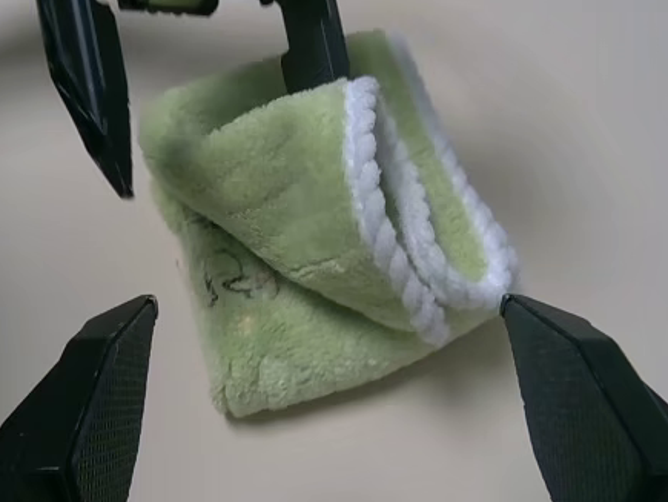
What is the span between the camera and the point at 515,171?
26.1 centimetres

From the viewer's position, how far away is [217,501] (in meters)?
0.213

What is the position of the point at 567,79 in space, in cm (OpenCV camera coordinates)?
(10.1, -7.5, 27.7)

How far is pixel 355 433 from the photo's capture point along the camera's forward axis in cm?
22.2

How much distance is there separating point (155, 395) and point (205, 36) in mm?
202

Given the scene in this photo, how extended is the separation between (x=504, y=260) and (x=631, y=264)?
56 millimetres

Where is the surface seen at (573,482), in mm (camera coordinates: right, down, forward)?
(37, 36, 95)

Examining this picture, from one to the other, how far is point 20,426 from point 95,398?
11 millimetres

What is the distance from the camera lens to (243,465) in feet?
0.717

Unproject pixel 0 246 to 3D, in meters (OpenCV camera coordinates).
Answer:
(-0.160, -0.003, 0.278)

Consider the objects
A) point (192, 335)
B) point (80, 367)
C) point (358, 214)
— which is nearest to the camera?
point (80, 367)

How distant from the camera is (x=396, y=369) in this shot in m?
0.223

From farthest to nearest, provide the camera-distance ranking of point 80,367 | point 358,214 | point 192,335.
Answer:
point 192,335 > point 358,214 > point 80,367

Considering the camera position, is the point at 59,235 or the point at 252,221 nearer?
the point at 252,221

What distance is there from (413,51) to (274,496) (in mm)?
212

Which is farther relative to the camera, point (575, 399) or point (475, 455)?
point (475, 455)

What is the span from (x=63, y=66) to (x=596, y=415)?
17.0 centimetres

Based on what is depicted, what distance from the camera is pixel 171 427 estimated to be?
0.228 metres

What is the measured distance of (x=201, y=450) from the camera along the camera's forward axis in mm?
223

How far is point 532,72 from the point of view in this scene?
11.06 inches

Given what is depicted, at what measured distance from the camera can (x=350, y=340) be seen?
214 millimetres

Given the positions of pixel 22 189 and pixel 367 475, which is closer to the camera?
pixel 367 475

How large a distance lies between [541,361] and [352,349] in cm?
10.7
